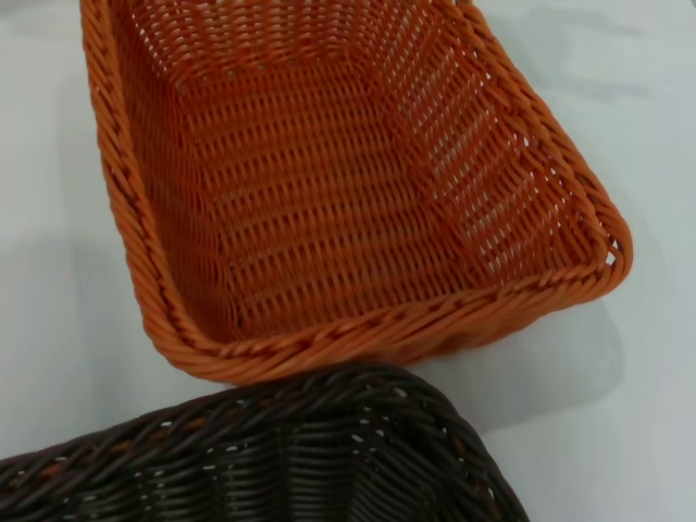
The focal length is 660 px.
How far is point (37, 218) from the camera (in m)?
0.36
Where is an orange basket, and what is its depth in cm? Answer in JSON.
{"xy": [342, 179], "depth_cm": 38.2}
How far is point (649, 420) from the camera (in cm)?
33.1
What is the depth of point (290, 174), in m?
0.38
